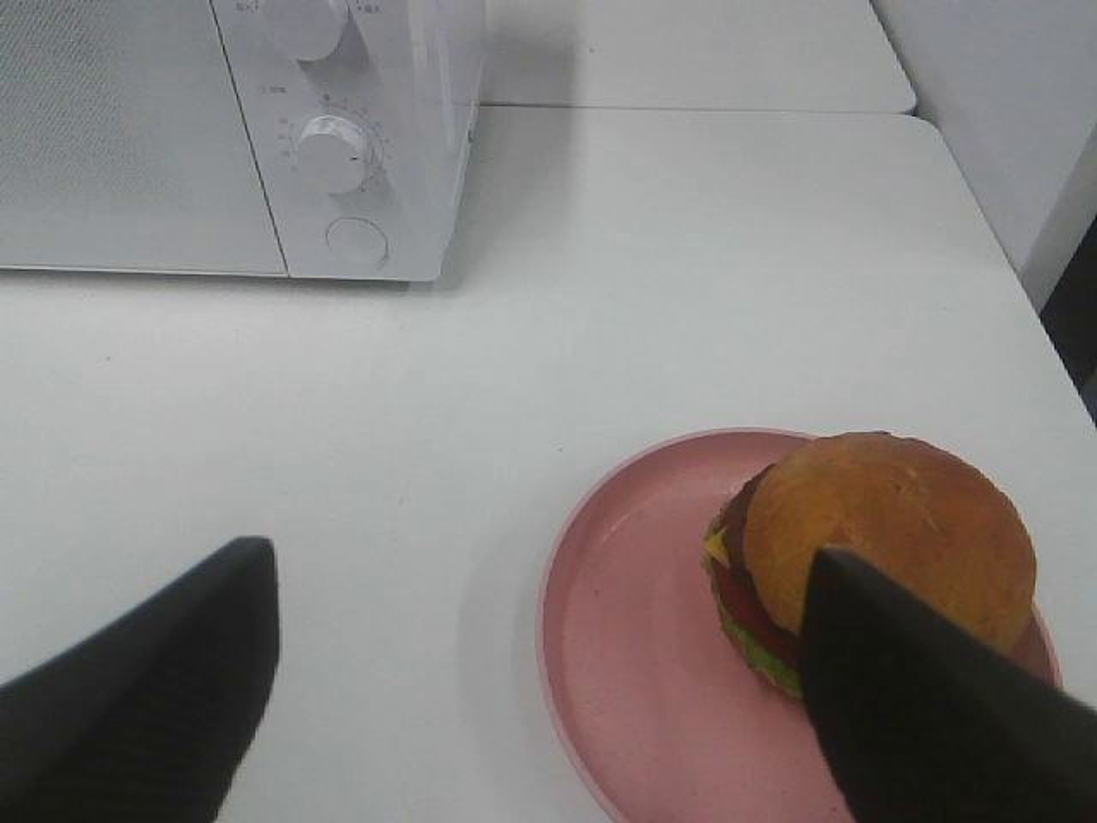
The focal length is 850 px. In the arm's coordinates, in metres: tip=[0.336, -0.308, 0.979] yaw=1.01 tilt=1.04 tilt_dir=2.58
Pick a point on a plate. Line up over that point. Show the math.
Plate: at (635, 635)
Where the gripper would land: below the image
Error right in the image ≈ 0.042 m
Error up in the image ≈ 0.090 m
Image right, in the arm's axes = (cos(yaw), sin(yaw)) = (cos(1.01), sin(1.01)) = (0.532, 0.847)
Image up, in the arm's axes = (-sin(yaw), cos(yaw)) = (-0.847, 0.532)
Move = error right × image right + error up × image up = 0.042 × (0.532, 0.847) + 0.090 × (-0.847, 0.532) = (-0.054, 0.083) m
Target = tip + move = (0.336, -0.308) + (-0.054, 0.083) = (0.282, -0.225) m
Length of the move = √((-0.054)² + 0.083²) = 0.099 m
Lined up before the move (within 0.02 m)? 0.099 ≥ 0.02, so no
